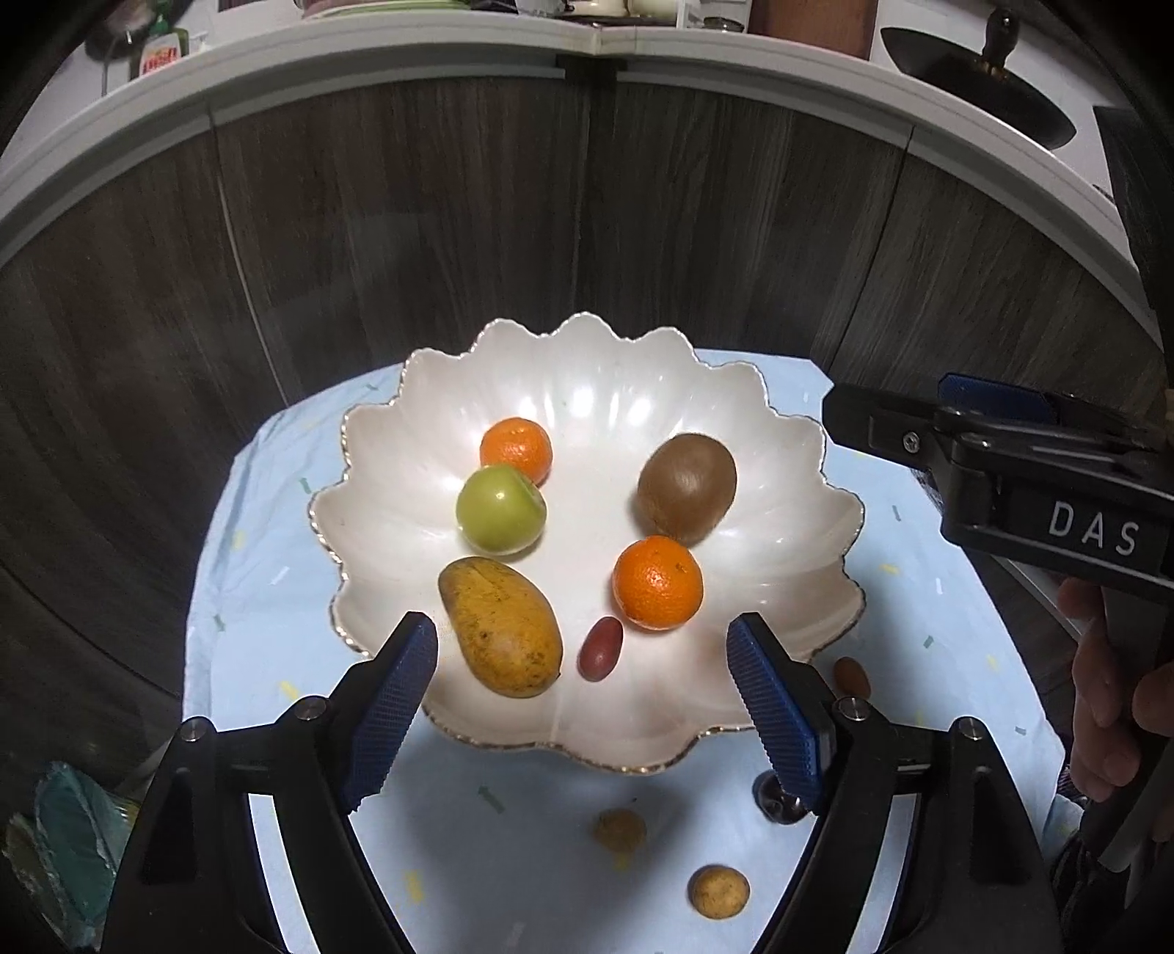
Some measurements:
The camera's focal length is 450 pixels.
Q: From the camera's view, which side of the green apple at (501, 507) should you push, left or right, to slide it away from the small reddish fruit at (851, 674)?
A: Right
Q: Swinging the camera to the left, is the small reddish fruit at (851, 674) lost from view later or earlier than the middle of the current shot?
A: Earlier
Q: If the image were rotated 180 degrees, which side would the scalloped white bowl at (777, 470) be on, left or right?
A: Left
